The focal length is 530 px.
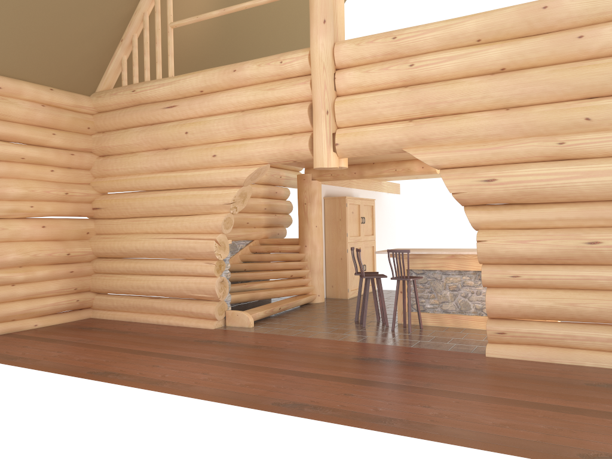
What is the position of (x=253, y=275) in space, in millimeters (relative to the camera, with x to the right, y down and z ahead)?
(-1121, 969, 11231)

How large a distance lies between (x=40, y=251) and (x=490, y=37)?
8.15 m

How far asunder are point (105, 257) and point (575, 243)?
27.5ft

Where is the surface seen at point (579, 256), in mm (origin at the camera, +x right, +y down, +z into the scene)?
(3277, 326, 6353)

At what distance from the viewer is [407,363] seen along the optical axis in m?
6.56

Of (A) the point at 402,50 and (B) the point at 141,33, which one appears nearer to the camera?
(A) the point at 402,50

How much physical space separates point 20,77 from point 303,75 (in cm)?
506

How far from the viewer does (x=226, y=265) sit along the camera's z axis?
30.9ft

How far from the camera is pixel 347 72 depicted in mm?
7871

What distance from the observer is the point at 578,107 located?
6.35 m

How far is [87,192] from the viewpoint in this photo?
1040 centimetres

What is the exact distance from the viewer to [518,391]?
17.6 feet

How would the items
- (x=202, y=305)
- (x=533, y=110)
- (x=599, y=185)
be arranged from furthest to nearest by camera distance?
(x=202, y=305)
(x=533, y=110)
(x=599, y=185)

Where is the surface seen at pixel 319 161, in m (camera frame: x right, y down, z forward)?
(0.20, -1.01, 7.93)

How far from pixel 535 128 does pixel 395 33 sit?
2375 millimetres

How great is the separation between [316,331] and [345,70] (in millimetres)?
4126

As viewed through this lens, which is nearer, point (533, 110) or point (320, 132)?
point (533, 110)

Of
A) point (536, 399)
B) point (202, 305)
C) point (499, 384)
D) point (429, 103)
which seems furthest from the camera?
point (202, 305)

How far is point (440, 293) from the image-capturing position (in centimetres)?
889

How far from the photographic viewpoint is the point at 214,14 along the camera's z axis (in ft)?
30.2

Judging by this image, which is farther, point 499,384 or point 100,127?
point 100,127

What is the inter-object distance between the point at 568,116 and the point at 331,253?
6999 millimetres

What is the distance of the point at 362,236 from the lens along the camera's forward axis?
13.2m
